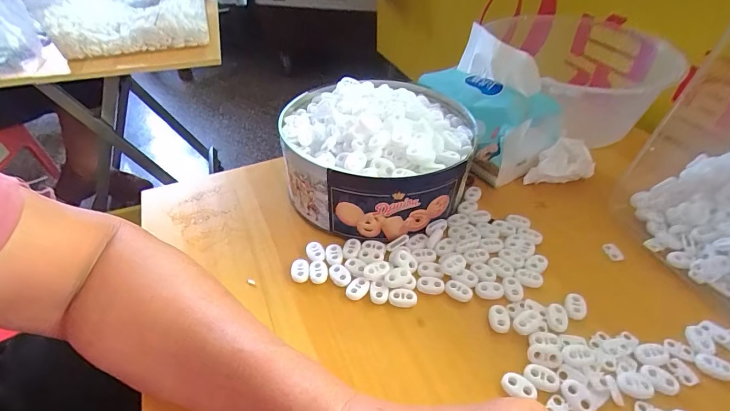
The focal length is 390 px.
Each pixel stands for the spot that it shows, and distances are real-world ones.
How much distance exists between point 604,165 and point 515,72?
0.483 feet

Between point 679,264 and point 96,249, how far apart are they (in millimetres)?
442

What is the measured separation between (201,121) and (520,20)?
4.427 ft

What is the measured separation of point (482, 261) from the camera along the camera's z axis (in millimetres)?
335

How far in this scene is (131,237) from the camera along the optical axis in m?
0.27

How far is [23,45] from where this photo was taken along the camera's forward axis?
0.64 m

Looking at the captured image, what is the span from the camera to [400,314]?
0.30 metres

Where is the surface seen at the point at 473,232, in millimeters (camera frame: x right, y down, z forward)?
(101, 25, 357)

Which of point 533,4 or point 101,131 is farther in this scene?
point 101,131

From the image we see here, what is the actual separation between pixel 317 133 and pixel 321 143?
0.48 inches

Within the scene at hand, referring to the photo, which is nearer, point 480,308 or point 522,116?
point 480,308

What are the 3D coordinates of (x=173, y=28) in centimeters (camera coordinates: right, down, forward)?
(-35.5, -32.7, 71.4)

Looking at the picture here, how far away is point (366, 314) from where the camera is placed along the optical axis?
304 mm

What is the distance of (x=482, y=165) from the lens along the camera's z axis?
407 mm

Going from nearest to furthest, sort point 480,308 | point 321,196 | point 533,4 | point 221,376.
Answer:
point 221,376 → point 480,308 → point 321,196 → point 533,4

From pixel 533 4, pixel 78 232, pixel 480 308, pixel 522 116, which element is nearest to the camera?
pixel 78 232

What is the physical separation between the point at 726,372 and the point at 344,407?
269 mm

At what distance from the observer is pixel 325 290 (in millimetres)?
320

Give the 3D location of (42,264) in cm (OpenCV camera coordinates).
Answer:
(-18.9, 3.4, 22.6)

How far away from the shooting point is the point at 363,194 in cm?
32.2

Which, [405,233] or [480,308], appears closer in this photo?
[480,308]

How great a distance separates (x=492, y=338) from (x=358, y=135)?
0.20 metres

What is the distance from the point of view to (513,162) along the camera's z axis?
16.00 inches
